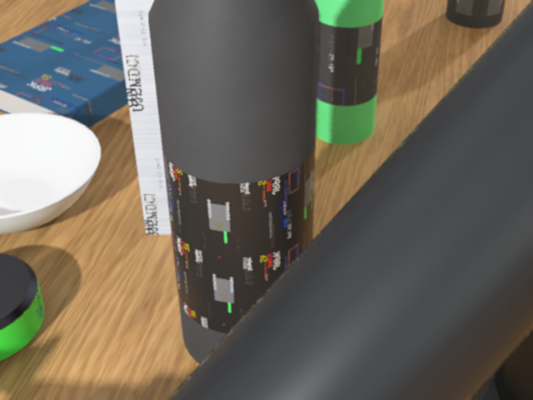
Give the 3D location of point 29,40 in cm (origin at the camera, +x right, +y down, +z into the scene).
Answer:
(-25.0, -16.8, 85.9)

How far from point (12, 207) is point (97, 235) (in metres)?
0.081

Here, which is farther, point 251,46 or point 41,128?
point 41,128

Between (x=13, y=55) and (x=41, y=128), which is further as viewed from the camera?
(x=13, y=55)

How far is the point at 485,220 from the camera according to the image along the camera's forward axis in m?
0.219

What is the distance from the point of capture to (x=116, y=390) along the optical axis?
519mm

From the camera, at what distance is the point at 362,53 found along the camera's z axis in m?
0.689

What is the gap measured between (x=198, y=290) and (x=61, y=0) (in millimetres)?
636

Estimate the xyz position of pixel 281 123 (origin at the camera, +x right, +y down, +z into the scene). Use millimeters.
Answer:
(7, -39, 417)

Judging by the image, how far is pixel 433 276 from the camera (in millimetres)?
217

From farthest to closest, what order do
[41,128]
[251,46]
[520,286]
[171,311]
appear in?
[41,128]
[171,311]
[251,46]
[520,286]

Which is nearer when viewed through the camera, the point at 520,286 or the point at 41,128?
the point at 520,286

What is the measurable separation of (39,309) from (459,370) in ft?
1.288

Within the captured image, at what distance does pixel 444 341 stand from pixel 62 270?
441 mm

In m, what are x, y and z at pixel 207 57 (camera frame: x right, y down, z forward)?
(-0.028, -0.068, 0.388)

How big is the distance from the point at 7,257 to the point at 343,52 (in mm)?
318

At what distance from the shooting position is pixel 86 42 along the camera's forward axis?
852mm

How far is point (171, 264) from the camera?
0.614 metres

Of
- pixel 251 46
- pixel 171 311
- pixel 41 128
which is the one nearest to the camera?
pixel 251 46

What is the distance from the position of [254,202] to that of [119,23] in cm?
17.4

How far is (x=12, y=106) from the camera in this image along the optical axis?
783 mm

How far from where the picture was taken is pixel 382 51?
0.887 m

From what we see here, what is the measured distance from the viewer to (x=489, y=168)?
22.1 cm
